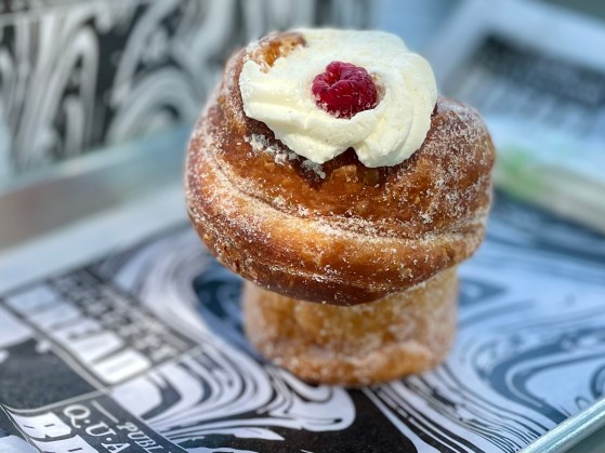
Question: What distance separates the sugar-coated pastry at (341, 201) from the surface at (390, 44)? Tell me briefly.
Answer: About 5.2 centimetres.

Question: What's the distance between the whipped cream swirl at (360, 129) and the raspberry at (344, 90)? Tell me briefly.
Answer: Estimated: 1.2 centimetres.

Question: Give the depth of the whipped cream swirl at (360, 129) relative to the camera. Answer in a sentence.
Answer: That's 37.5 centimetres.

Question: For the log: distance between the surface at (283, 317) and the pastry base at (355, 332)? Answer in a sentence.
Answer: My estimate is 2.4 centimetres.

Question: How far does the pastry base at (355, 332) lie from the point of view of this shot? Tell me briefly.
Answer: Estimated at 42.8 centimetres.

Question: How far does the raspberry at (344, 90) lie from the point of view of this shot? Answer in a sentence.
Answer: Its depth is about 37.7 centimetres.

Question: Tell me which of the surface at (390, 44) and the surface at (147, 54) sits nearer to the lens. Answer in a sentence.
Answer: The surface at (390, 44) sits closer.

